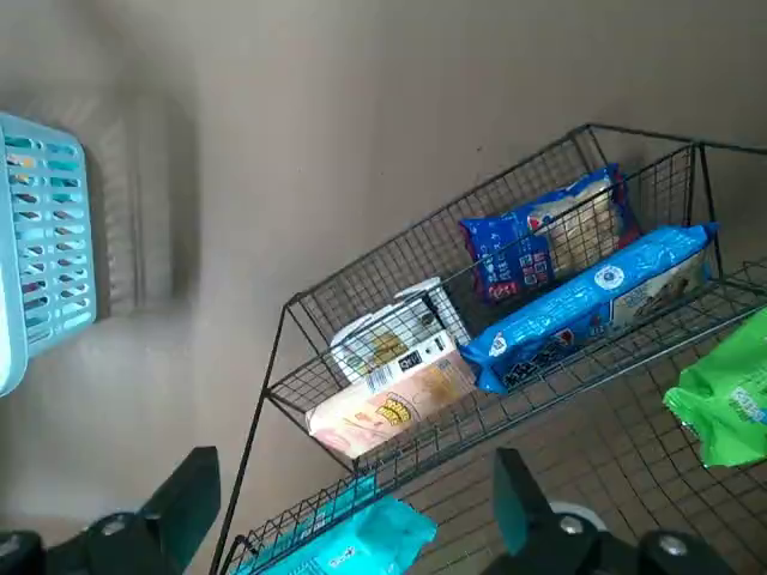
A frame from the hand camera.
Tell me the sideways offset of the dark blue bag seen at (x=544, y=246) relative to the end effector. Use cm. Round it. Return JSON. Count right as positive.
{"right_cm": 18}

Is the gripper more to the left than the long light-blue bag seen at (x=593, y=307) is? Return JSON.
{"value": true}

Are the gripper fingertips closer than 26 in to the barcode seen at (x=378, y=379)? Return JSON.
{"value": true}

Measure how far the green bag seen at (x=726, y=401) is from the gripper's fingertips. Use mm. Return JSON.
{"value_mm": 171}

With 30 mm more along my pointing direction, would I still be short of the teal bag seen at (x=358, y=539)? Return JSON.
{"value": true}

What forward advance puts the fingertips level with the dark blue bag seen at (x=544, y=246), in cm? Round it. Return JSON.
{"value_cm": 37}

